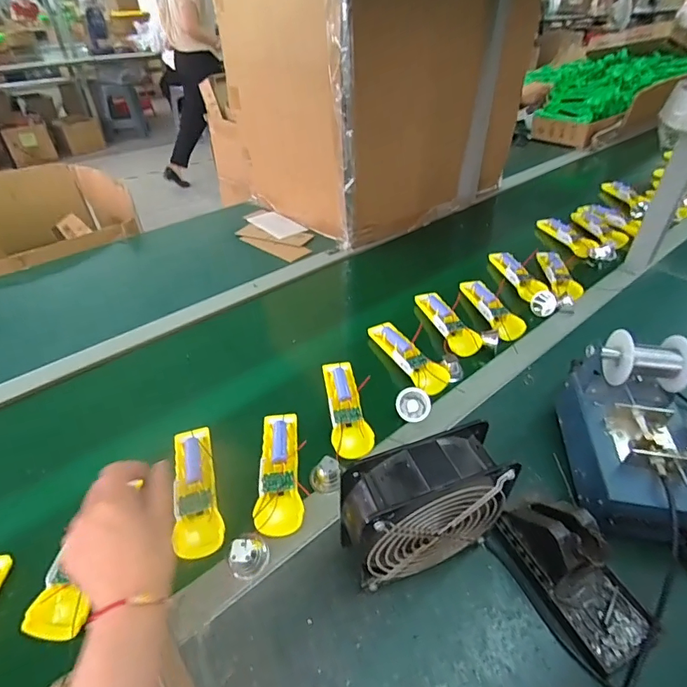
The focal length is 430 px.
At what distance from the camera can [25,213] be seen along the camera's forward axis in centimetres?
121.4

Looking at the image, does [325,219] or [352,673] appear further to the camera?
[325,219]

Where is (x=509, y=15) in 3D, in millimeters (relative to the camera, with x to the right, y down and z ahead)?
(286, -563, 741)

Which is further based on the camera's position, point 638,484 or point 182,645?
point 638,484

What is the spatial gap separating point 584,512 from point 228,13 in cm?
94.8

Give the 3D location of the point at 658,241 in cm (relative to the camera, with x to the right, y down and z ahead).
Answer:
(52.7, -17.1, 72.3)

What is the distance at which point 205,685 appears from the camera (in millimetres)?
355

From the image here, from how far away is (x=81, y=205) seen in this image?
1.271 metres

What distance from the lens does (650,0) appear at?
1967mm

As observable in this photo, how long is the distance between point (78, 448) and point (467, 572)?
65.0 cm

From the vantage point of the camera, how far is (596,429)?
466 mm

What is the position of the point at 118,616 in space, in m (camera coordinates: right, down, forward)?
(-0.150, 0.182, 0.288)

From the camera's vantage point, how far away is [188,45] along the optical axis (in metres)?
1.827

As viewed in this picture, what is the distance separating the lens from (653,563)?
39.8cm

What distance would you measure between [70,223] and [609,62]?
1.610m

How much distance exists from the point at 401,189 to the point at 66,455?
86.0 centimetres

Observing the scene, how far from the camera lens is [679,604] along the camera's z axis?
1.285 ft

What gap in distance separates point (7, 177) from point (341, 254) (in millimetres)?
964

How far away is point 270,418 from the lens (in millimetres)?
561

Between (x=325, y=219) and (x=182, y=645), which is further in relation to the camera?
(x=325, y=219)

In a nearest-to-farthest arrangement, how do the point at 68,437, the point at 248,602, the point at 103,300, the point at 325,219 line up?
the point at 248,602, the point at 68,437, the point at 103,300, the point at 325,219

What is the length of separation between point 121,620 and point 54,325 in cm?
61.7

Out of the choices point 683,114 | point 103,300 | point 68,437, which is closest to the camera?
point 683,114
